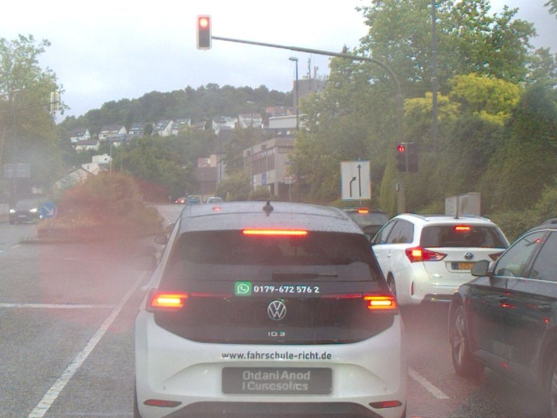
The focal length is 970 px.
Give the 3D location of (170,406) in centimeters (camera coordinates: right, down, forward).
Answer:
(-65, 113, 576)

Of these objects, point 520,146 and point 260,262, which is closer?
point 260,262

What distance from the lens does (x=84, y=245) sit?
33.0m

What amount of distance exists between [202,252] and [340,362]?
41.0 inches

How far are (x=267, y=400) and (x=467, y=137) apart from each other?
82.8 ft

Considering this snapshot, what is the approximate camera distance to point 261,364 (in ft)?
18.7

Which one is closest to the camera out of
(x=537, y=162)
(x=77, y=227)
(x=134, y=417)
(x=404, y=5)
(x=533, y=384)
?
(x=134, y=417)

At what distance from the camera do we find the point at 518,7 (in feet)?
189

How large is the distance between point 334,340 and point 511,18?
54565mm

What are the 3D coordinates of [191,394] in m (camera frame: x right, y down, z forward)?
(-0.52, 1.05, 5.72)

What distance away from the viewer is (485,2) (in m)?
58.3

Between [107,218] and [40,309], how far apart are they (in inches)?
951

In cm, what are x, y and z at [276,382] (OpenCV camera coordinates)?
(-1, 97, 566)

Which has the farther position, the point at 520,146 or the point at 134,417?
the point at 520,146

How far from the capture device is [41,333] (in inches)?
464

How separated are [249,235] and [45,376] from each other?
3689mm

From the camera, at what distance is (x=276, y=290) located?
578 centimetres

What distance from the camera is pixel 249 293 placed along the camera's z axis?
5.80m

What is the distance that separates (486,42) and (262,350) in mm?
55239

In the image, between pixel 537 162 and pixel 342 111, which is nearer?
pixel 537 162

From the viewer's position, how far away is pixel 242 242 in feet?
19.2

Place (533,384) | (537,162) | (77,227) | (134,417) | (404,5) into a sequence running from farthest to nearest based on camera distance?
(404,5) > (77,227) > (537,162) > (533,384) > (134,417)

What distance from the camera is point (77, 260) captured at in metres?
25.8
